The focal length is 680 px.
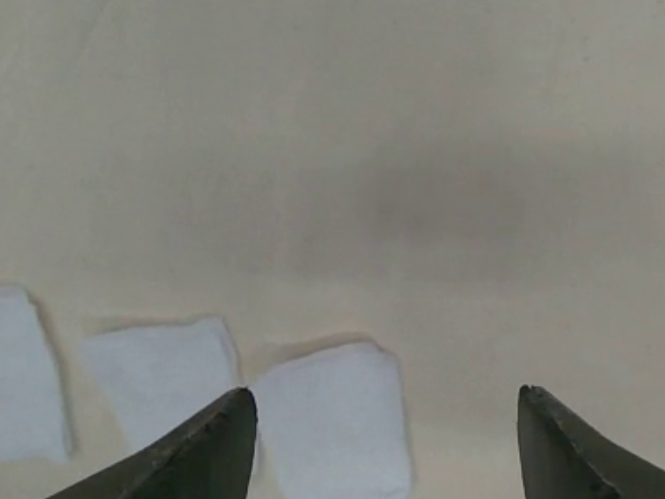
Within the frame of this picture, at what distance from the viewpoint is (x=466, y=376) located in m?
0.21

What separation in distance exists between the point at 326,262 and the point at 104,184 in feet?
0.23

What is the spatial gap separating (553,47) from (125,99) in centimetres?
12.1

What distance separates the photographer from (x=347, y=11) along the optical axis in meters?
0.18

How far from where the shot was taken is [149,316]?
0.763 ft

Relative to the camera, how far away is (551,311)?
0.20 metres

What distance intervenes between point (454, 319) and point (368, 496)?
0.08 metres

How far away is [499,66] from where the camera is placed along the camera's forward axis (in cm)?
17.7

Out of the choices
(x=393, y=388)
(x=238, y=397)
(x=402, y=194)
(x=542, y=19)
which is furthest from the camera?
(x=393, y=388)

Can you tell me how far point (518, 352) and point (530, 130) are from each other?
7.0 cm

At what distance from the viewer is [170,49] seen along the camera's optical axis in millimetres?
197

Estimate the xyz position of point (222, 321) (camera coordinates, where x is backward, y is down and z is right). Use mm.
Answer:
(-226, 24, -35)

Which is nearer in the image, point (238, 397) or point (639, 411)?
point (238, 397)

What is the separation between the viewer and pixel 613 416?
20.5cm

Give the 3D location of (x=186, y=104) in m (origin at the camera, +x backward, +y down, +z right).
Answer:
(-0.202, -0.041, -0.041)

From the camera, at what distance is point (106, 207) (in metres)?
0.22

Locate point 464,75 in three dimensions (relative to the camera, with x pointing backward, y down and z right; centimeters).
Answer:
(-18.0, -4.6, 3.5)

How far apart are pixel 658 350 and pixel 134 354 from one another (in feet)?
0.57

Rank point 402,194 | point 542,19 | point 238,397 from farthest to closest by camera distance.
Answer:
1. point 402,194
2. point 542,19
3. point 238,397

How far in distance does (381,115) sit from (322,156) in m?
0.02

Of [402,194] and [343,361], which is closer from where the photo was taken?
[402,194]

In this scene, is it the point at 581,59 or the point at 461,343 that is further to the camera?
the point at 461,343

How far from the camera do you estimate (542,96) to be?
0.578 feet
